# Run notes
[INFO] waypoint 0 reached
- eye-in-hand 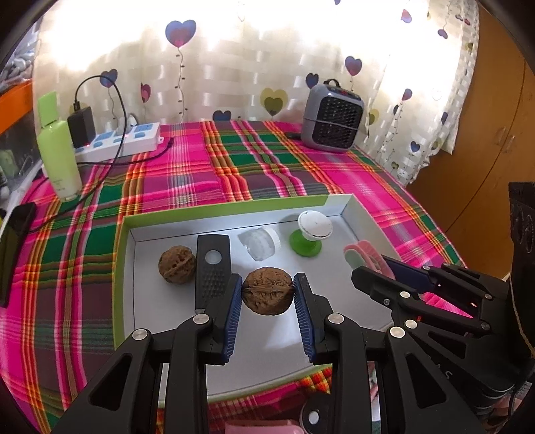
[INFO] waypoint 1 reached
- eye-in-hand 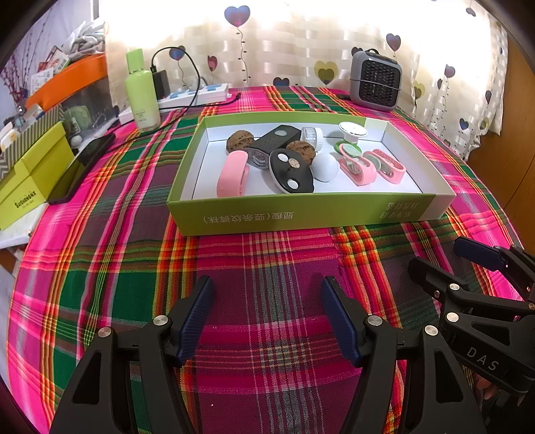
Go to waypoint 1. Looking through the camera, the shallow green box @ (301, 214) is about 13.4 cm away.
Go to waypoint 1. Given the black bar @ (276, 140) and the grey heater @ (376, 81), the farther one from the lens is the grey heater.
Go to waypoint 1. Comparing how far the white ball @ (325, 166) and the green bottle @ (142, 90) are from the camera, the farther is the green bottle.
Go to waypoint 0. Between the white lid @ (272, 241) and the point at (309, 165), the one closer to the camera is the white lid @ (272, 241).
